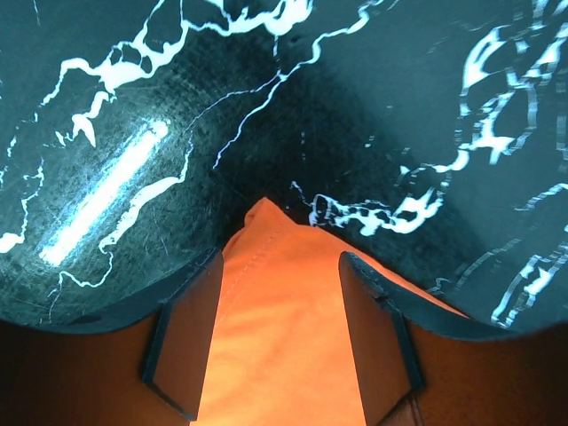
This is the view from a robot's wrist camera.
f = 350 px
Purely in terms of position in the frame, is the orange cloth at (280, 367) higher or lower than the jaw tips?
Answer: lower
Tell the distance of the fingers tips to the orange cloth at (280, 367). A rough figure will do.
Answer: 7 cm
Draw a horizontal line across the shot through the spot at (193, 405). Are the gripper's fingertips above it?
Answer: yes
